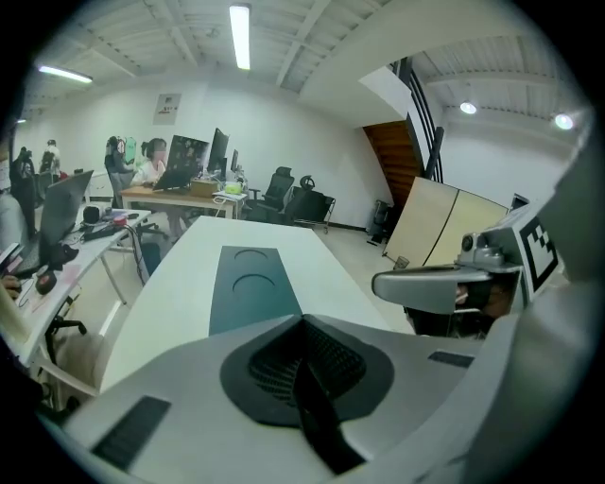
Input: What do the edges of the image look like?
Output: The corners are black and the view is curved, as with a fisheye lens.
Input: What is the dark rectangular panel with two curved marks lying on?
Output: A white table.
Input: Give me the depth of the point at pixel (x=249, y=283). (in meters) Leave out the unit.
Output: 0.27
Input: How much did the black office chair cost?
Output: Can't tell from the photo.
Input: Is pixel (x=361, y=266) located more distant from the camera compared to pixel (x=212, y=175)? (yes/no)
Output: yes
